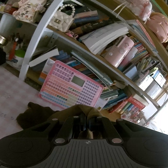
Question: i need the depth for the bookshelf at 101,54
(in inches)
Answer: 18.2 inches

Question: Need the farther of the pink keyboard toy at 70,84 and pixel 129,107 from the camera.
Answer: Pixel 129,107

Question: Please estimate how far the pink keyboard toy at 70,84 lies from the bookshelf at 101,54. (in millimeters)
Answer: 221 millimeters

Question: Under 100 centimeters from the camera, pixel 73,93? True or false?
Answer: True

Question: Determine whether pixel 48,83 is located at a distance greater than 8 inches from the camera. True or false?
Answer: True

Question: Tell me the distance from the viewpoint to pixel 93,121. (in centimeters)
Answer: 9.9 centimeters

